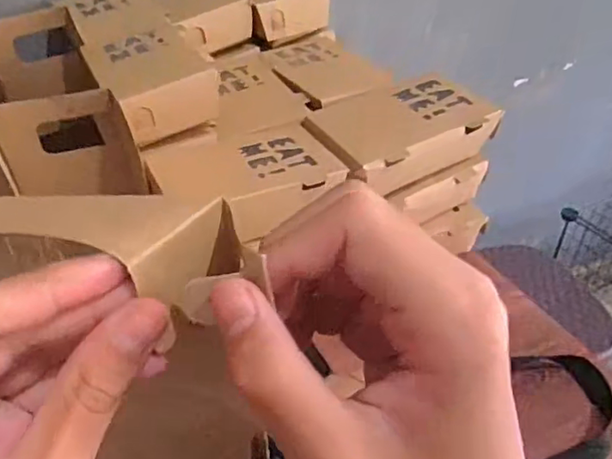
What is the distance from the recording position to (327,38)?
0.664 m

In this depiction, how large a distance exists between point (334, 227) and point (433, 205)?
0.416 metres

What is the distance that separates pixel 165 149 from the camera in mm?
471

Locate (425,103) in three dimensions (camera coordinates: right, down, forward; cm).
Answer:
(10.4, -11.1, 51.9)

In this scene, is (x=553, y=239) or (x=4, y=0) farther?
(x=553, y=239)

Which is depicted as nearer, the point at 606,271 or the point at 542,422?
the point at 542,422

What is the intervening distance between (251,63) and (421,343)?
50.9 cm

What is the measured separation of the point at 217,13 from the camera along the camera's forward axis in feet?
1.979

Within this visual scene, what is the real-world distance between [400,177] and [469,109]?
9.1cm

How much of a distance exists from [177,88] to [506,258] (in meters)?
0.779

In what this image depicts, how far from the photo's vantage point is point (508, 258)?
1067 mm

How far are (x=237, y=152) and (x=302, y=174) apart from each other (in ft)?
0.207

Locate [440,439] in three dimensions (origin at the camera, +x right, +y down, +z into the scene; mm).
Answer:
(34, 53, 150)

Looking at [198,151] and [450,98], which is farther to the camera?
[450,98]

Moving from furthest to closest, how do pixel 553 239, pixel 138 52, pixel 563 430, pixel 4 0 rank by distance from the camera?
pixel 553 239 > pixel 4 0 > pixel 138 52 > pixel 563 430

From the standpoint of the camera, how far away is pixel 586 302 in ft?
3.175

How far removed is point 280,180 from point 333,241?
0.975 ft

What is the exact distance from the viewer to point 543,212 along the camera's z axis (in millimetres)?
1538

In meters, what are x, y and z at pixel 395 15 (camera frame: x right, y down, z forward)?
(0.135, -0.325, 0.894)

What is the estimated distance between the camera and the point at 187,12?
59.9 centimetres

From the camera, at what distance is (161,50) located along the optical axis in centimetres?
50.8

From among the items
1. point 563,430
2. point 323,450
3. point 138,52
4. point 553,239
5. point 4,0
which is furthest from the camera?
point 553,239

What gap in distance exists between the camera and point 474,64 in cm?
110.8
